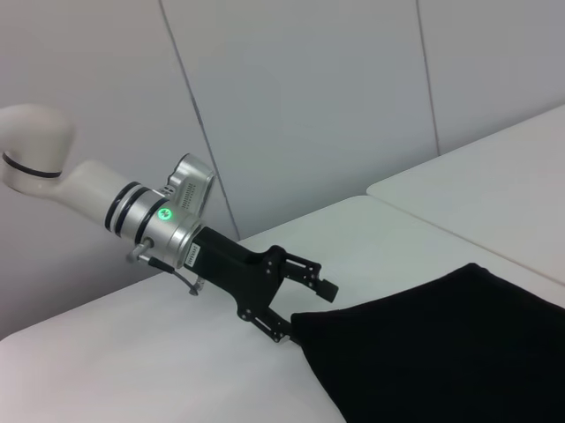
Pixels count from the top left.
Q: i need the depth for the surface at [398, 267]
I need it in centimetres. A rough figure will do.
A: 64 cm
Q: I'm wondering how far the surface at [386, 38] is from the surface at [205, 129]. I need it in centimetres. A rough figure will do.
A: 33 cm
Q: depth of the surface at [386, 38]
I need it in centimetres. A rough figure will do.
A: 87 cm
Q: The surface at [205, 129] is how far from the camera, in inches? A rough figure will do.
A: 33 in
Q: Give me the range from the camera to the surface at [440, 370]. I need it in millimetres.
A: 459 mm
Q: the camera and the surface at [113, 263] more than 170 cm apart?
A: No
